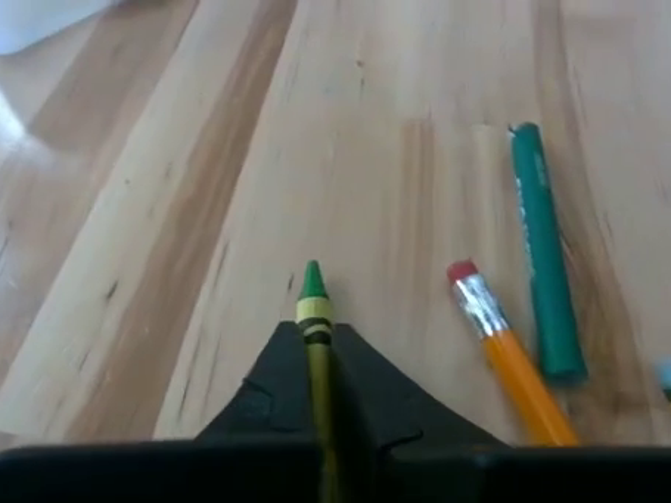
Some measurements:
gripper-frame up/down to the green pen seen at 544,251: up: 25 millimetres
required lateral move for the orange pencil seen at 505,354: right
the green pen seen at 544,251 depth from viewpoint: 98 millimetres
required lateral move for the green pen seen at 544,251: right
